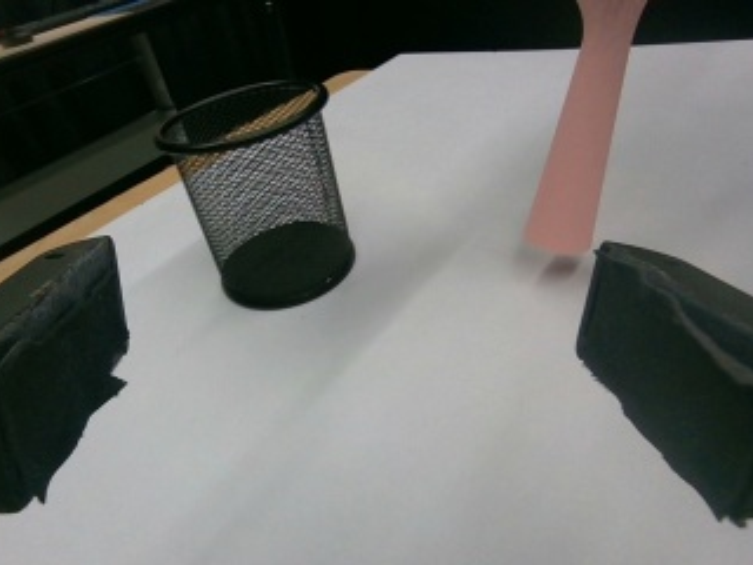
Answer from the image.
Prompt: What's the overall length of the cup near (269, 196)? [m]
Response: 0.128 metres

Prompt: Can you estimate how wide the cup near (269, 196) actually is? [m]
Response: 0.075 metres

